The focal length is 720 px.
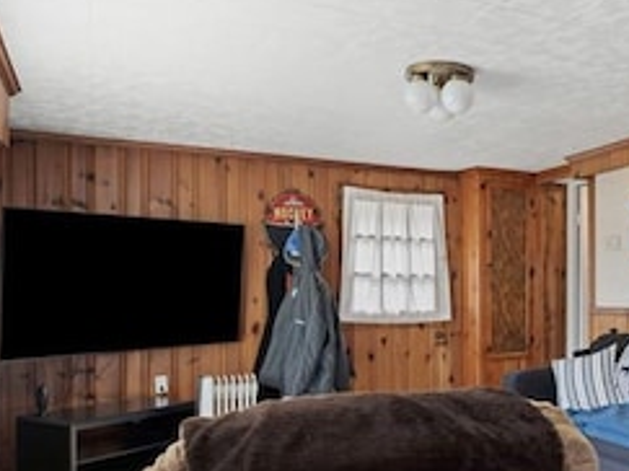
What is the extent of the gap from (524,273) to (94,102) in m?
3.67

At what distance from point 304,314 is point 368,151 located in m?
1.40

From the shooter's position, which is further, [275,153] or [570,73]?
[275,153]

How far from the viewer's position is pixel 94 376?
552 cm

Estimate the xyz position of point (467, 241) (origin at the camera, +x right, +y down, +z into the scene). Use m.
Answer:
(1.38, 0.06, 6.32)

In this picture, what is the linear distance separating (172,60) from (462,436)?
9.05 feet

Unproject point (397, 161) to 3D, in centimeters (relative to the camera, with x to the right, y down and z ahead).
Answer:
(72, -61, 603)

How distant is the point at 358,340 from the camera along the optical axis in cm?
614

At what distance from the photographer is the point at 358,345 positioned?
20.1 feet

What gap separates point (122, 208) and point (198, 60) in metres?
2.28

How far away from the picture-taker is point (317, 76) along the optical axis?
3.77 meters

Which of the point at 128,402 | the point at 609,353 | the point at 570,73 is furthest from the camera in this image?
the point at 128,402

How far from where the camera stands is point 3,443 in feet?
17.2

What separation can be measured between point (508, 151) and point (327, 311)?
1847 mm

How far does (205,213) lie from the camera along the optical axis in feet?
19.3

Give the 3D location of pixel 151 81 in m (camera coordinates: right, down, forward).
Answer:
(-0.77, -0.77, 4.06)

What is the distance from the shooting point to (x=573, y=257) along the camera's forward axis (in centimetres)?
635

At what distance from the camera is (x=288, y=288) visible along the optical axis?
5764 millimetres

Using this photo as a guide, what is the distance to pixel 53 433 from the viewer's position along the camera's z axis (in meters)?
4.55

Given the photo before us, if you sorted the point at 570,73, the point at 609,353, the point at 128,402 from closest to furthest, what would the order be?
the point at 570,73
the point at 609,353
the point at 128,402

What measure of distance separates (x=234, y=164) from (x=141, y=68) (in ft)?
6.97

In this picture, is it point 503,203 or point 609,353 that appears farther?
point 503,203

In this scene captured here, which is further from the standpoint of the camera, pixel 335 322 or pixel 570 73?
pixel 335 322
